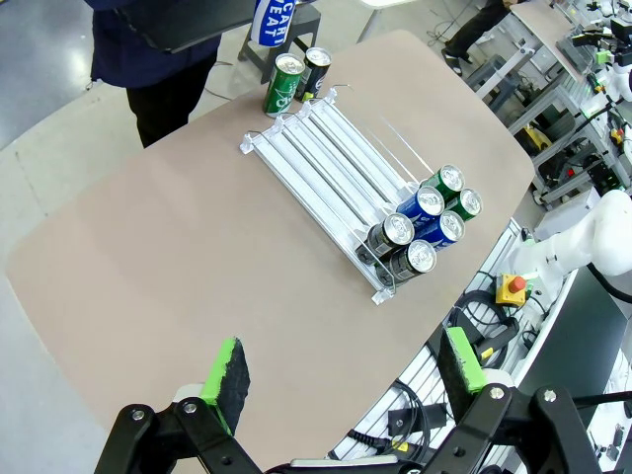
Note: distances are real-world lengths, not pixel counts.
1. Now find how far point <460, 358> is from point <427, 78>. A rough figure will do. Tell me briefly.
Roughly 94 centimeters in a straight line.
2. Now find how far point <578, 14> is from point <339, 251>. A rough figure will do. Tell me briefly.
Roughly 319 centimeters in a straight line.
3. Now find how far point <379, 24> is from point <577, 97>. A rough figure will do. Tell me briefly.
Roughly 155 centimeters in a straight line.
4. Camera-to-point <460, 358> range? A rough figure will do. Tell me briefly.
Depth: 11 centimeters.
